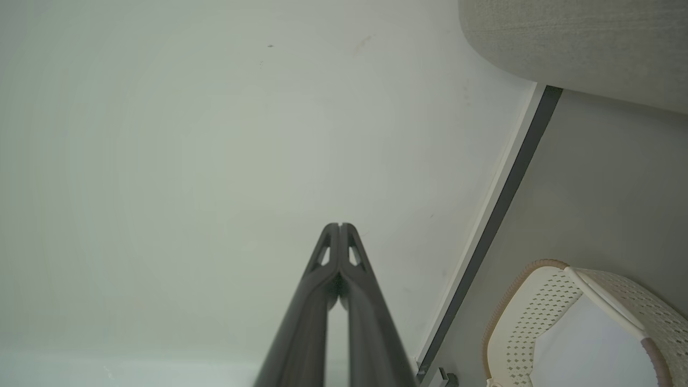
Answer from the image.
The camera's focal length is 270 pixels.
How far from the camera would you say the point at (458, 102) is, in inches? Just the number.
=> 21.1
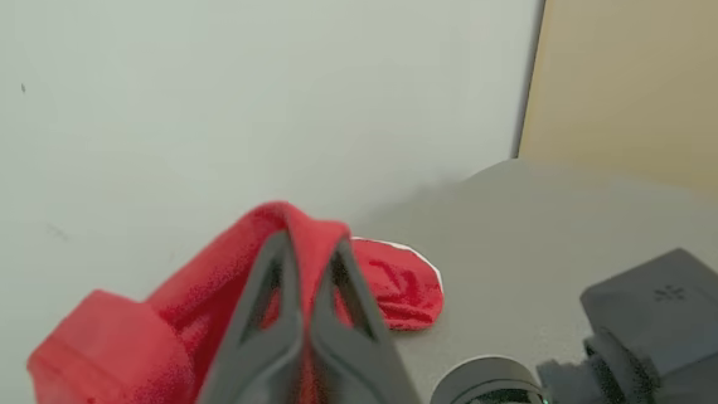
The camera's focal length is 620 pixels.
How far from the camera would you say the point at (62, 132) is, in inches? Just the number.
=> 24.3
